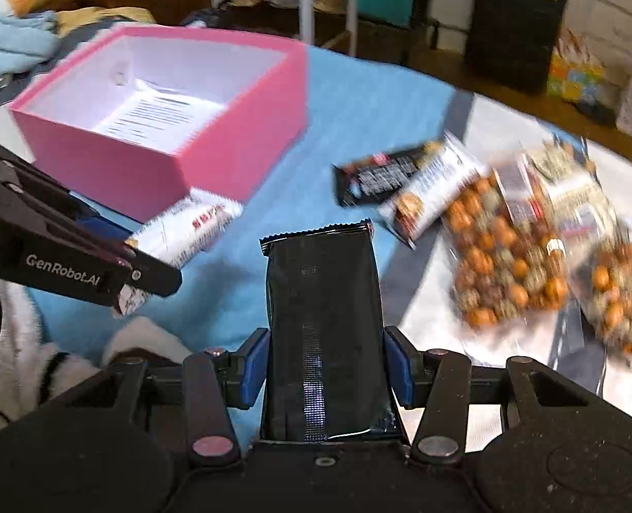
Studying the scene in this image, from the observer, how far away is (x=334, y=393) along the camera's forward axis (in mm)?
127

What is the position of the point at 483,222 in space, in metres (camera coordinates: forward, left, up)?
(0.287, -0.135, 0.027)

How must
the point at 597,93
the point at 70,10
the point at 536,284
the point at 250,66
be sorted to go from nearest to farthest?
the point at 536,284
the point at 250,66
the point at 70,10
the point at 597,93

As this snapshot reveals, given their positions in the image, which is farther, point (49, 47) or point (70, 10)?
point (70, 10)

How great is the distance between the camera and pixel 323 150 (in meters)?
0.400

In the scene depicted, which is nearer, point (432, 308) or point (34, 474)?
point (34, 474)

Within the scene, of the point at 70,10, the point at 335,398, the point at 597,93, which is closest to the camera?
the point at 335,398

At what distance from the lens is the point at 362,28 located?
137.0cm

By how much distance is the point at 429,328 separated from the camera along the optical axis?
273 millimetres

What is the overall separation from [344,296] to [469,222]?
18.9 centimetres

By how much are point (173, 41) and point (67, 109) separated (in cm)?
16.3

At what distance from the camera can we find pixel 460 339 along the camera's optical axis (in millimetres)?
263

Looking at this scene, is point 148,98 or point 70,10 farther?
point 70,10

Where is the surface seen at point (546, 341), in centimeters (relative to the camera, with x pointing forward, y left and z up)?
(25.2, -17.8, -6.6)

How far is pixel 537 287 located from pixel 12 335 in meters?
0.421

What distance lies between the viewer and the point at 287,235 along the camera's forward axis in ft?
0.596

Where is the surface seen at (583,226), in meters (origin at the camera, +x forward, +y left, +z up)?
(0.267, -0.229, 0.025)

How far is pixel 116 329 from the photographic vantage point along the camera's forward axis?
0.277 metres

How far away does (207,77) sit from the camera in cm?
42.4

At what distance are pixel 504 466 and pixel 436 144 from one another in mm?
338

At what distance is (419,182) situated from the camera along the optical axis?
30.6 cm

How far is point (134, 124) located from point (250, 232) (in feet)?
0.839

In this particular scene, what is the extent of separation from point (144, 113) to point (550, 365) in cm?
53.5
